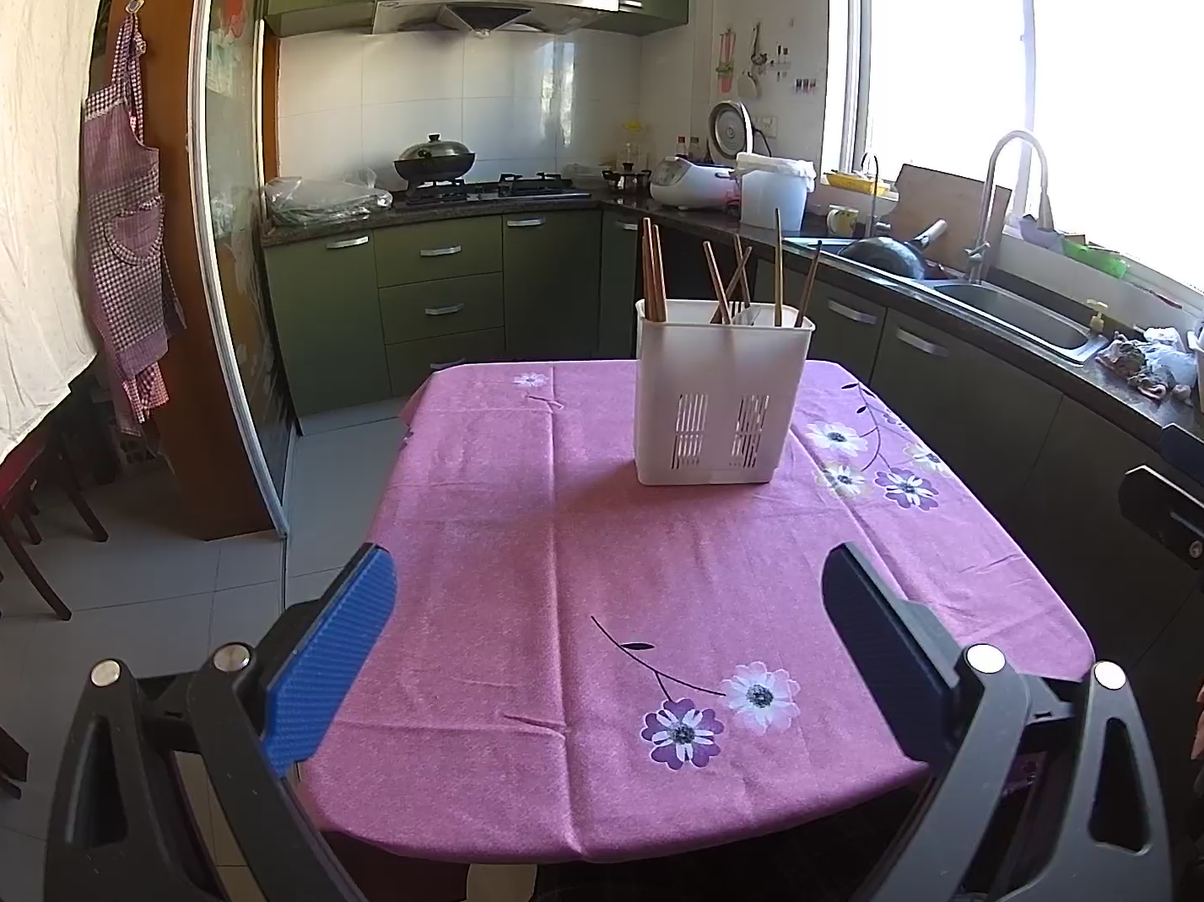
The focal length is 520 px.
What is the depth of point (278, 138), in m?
1.652
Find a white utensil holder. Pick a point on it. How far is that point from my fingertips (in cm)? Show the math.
Where the fingertips would meet: at (606, 541), depth ≈ 13.1 cm
White utensil holder: at (714, 387), depth ≈ 42.1 cm
Ahead = object depth - fingertip depth = 42.1 - 13.1 = 29.0 cm
Right of the fingertips ≈ 8.8 cm
Down from the fingertips ≈ -5.0 cm
Straight-line distance = √(ahead² + right² + down²) = √(29.0² + 8.8² + (-5.0)²) = 30.7 cm
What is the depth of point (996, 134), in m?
1.057
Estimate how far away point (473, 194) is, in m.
1.895
